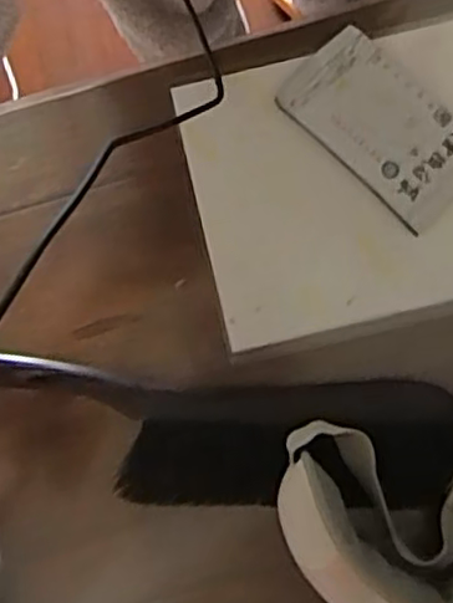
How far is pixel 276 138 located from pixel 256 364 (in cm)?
16.5

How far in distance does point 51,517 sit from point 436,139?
385 millimetres

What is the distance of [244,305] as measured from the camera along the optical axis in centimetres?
56.7

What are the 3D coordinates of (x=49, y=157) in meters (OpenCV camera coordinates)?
(-0.132, -0.108, 0.585)

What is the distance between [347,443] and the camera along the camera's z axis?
1.710ft

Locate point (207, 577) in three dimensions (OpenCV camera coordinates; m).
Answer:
(-0.013, 0.190, 0.565)

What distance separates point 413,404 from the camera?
543 millimetres

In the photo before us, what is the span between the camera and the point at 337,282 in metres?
0.565

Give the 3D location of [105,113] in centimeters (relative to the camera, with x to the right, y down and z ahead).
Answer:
(-9.2, -14.3, 59.0)

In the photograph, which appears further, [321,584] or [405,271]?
[405,271]

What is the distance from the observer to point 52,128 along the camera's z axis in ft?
1.910

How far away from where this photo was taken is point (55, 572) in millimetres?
557

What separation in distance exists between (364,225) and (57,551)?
1.027 feet

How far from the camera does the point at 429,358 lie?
54.8 cm

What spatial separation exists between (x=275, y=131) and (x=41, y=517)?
12.76 inches

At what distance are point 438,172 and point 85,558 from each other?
36.8 cm

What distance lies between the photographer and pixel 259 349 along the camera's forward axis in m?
0.561

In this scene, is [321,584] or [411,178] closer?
[321,584]

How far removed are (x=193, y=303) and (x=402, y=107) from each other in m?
0.208

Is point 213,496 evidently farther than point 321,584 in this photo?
Yes

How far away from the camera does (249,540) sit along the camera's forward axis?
575mm
